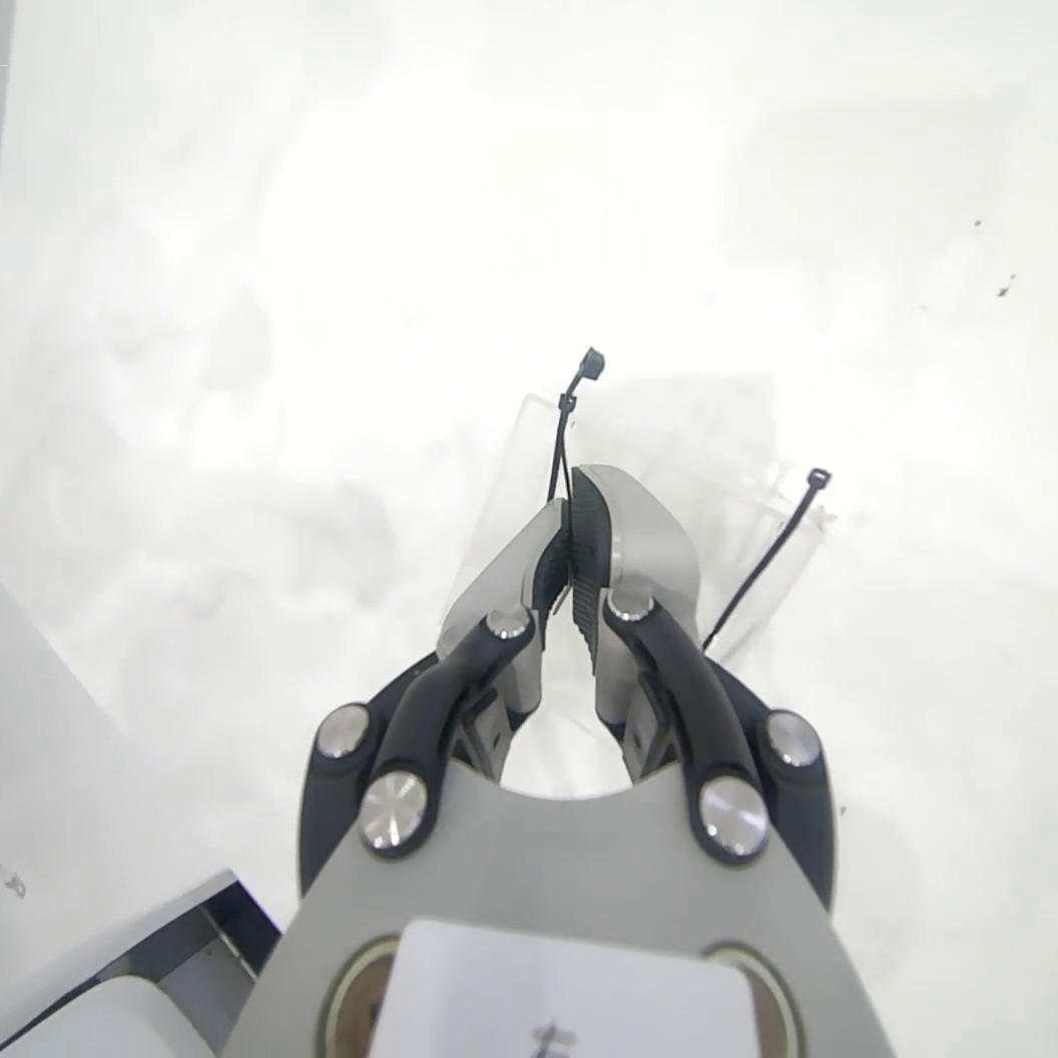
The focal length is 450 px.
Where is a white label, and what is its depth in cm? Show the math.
Location: (469, 990)
Edge pixels: (388, 988), (748, 988)
Span in the image = 748 - 388 = 360 px
Physical span ≈ 3.8 cm
Depth = focal length × physical span / span in the image = 450 × 3.8 / 360 = 4.8 cm
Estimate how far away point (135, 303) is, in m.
0.261
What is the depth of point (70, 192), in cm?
27.0
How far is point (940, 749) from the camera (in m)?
0.147
